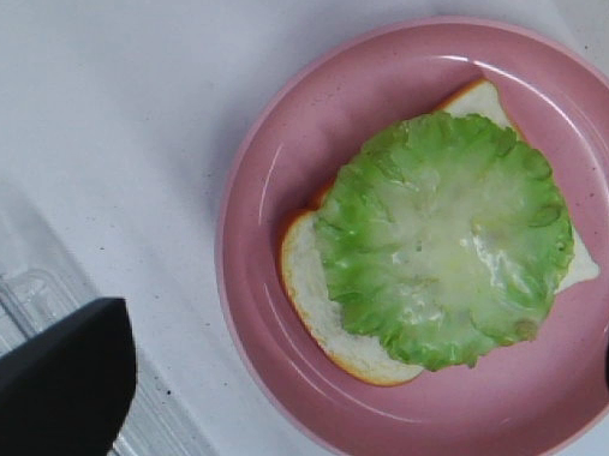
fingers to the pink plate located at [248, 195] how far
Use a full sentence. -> The Euclidean distance from the gripper fingertips to the pink plate located at [248, 195] is 6.4 in.
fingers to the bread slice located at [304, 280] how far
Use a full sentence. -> The Euclidean distance from the gripper fingertips to the bread slice located at [304, 280] is 5.8 in.
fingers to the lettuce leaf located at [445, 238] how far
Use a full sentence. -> The Euclidean distance from the gripper fingertips to the lettuce leaf located at [445, 238] is 5.9 in.
